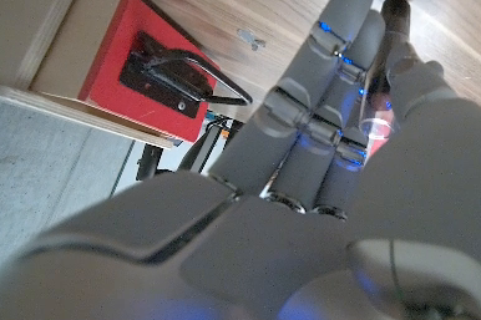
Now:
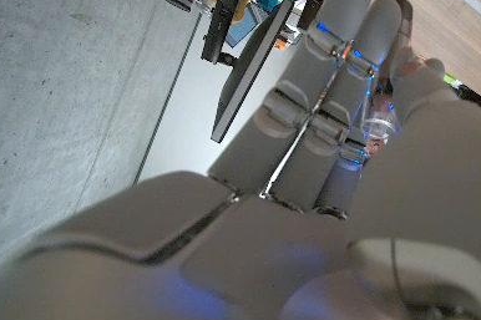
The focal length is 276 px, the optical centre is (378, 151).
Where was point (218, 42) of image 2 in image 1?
[152, 165]
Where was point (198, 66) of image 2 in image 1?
hidden
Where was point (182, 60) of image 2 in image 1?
[124, 163]
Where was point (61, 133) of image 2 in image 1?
out of view
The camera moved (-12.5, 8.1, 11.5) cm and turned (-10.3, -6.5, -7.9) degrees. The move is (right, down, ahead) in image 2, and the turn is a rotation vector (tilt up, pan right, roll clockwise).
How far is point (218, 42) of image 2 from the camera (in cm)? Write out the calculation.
Same point in image 1: (152, 165)
Lens distortion: small, but non-square pixels can throw off triangulation
Depth ~ 80.0 cm
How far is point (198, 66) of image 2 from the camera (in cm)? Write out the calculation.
Same point in image 1: hidden, so can't triangulate
Depth ~ 198.4 cm
